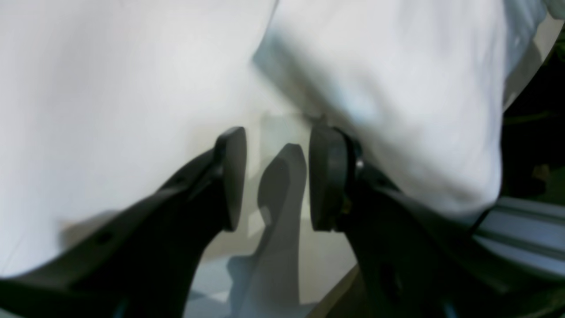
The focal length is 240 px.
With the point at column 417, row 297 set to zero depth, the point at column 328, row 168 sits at 2.5 centimetres.
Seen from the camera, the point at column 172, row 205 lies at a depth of 7.1 centimetres.
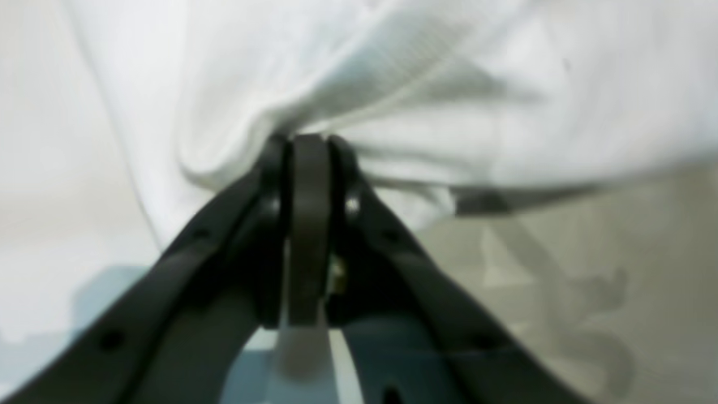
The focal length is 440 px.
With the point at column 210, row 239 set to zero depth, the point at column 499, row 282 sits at 6.6 centimetres.
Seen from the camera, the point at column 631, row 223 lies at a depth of 16.8 centimetres.
